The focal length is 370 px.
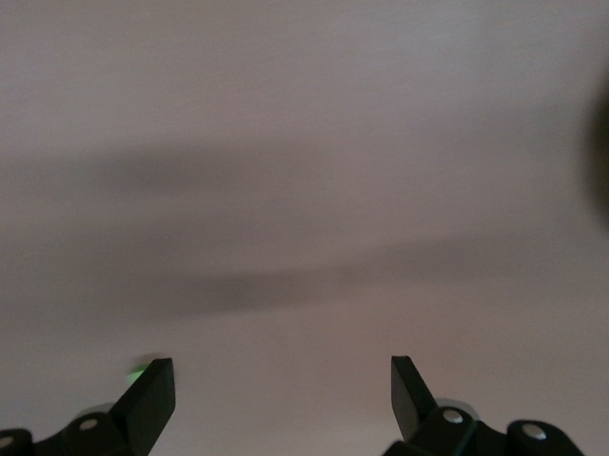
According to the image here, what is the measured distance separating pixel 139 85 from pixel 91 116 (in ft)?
0.125

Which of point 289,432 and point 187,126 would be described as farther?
point 289,432

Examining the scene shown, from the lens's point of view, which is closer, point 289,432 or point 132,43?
point 132,43

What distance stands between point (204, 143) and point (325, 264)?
120 millimetres

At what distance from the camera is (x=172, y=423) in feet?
1.048

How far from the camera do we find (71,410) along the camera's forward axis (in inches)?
12.28

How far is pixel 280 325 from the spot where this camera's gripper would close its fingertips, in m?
0.127

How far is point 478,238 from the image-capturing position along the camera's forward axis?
0.886 ft

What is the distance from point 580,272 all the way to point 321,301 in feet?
0.662

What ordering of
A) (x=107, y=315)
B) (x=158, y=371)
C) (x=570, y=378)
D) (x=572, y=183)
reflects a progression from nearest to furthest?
(x=158, y=371), (x=572, y=183), (x=107, y=315), (x=570, y=378)

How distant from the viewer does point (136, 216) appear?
0.257 meters

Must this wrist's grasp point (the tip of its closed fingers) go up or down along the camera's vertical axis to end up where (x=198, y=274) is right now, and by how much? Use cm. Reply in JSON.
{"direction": "up", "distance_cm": 2.7}

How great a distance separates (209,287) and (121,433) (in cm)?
17.0

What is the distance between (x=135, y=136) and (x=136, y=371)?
19.0 centimetres

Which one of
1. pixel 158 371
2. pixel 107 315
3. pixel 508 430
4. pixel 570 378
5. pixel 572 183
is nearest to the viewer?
pixel 508 430

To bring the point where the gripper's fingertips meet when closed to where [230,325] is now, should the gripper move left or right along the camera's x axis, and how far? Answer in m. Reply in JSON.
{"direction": "left", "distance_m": 0.049}

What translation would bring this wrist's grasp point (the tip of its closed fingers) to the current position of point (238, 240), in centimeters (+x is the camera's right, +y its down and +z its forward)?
(-3.8, -5.2, 10.2)

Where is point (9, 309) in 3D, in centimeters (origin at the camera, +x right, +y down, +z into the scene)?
(-22.7, 6.1, 27.8)

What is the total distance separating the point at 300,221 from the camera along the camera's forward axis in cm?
26.2

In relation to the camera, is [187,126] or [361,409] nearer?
[187,126]

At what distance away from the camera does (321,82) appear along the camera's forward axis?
232 mm

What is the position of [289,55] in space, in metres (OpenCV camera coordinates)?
(-0.011, -0.107, 0.226)

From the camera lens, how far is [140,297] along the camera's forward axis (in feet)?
0.912

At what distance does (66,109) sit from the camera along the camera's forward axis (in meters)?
0.232

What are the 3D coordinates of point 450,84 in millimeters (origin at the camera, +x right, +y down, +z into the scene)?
(92, -93, 234)

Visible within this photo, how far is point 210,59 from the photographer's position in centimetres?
22.5
